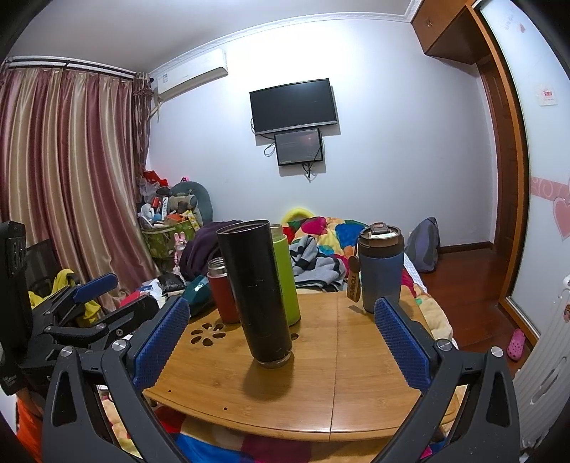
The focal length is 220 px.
Which one is more in the foreground, the point at (232,142) or the point at (223,259)?
Answer: point at (223,259)
How far is it from the point at (232,142) over to the point at (376,227) in feet? Just the number.
Answer: 6.4
So how far away from us is the point at (113,190) in this picture in feet? Just the number.
Answer: 5.1
is the camera less than 2 ft away from the point at (372,153)
Reply YES or NO.
Answer: NO
The point at (376,227) vs the point at (289,198): is the first one nearer the camera? Reply YES or NO.
Answer: YES
